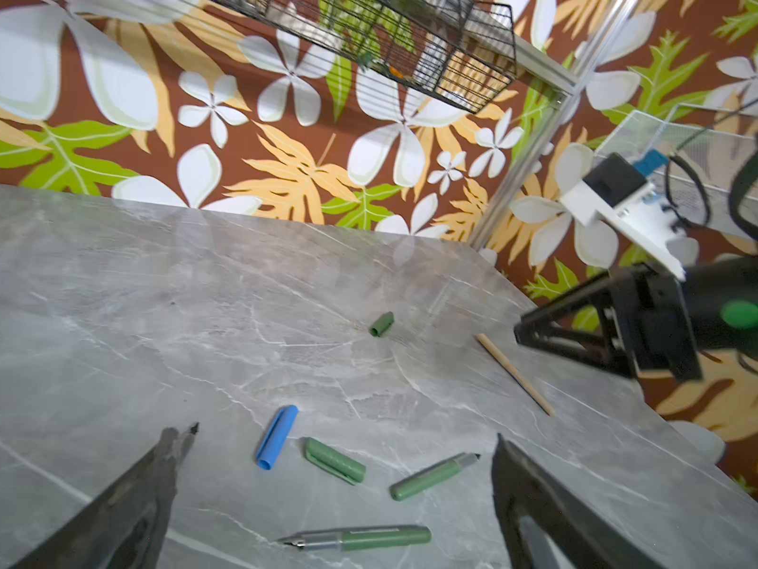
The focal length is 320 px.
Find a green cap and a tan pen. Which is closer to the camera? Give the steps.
Green cap: at (335, 460), depth ≈ 28.1 cm
Tan pen: at (515, 375), depth ≈ 47.6 cm
Compare the depths: 28.1 < 47.6
Answer: green cap
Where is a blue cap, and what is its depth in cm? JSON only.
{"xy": [276, 436], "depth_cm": 27.9}
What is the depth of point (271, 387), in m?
0.328
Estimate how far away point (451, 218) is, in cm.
81.8
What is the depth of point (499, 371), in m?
0.476
